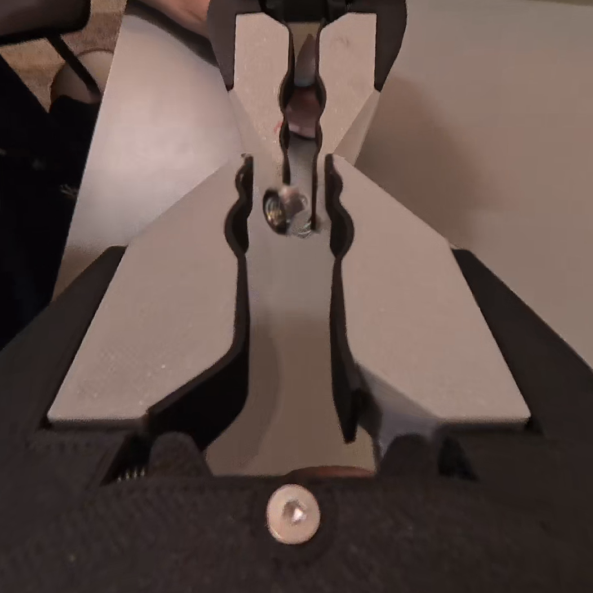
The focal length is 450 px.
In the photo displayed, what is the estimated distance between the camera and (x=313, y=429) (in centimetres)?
29.3

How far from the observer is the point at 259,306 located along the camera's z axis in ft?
0.995

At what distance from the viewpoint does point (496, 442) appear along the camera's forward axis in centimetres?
6.7

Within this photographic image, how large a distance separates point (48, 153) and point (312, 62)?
0.281 metres

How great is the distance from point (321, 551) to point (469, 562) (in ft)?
0.049

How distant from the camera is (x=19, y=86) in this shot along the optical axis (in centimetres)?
36.3

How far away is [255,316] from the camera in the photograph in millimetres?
303

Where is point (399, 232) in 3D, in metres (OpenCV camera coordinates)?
(0.022, -0.015, 0.099)

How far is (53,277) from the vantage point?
389mm

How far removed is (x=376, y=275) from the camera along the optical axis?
0.089 metres

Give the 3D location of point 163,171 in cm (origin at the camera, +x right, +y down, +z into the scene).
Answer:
(-9.8, -9.4, 31.8)

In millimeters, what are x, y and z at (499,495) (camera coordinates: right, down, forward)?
(24, 23, 62)

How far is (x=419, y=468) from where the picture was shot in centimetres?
6.3

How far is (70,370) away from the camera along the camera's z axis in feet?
0.238
